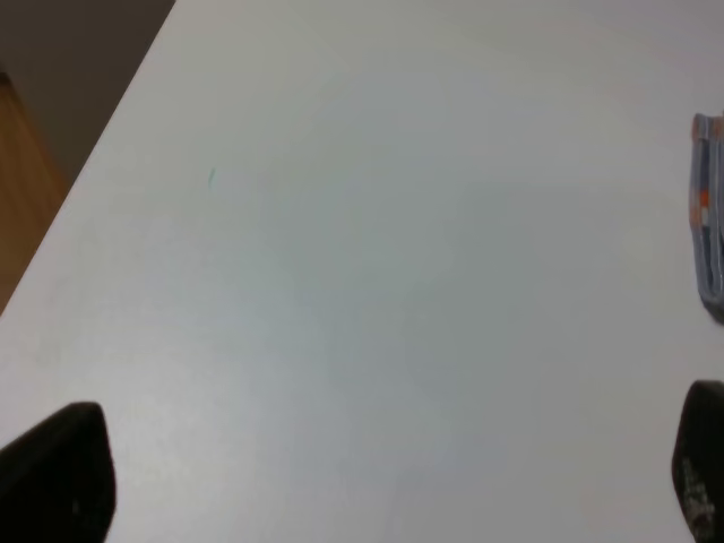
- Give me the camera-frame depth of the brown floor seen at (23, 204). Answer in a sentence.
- Along the camera's viewing axis, the brown floor seen at (23, 204) is 120 centimeters out.
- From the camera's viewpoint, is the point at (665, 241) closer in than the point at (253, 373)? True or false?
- false
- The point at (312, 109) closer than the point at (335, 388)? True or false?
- false
